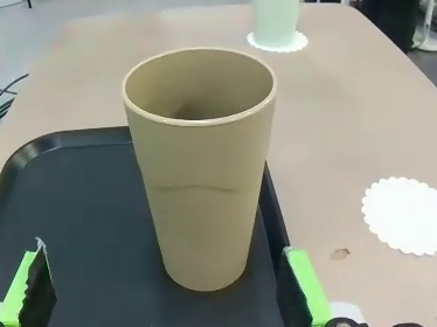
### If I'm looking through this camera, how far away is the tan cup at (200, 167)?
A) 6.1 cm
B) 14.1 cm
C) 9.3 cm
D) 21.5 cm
D) 21.5 cm

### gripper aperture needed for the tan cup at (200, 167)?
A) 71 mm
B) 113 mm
A) 71 mm

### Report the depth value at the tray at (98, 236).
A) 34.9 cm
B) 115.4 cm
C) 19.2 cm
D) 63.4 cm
A) 34.9 cm

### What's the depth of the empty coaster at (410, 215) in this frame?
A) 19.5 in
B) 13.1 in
B) 13.1 in

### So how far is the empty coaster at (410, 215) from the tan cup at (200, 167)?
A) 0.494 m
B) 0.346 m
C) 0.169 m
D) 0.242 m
D) 0.242 m

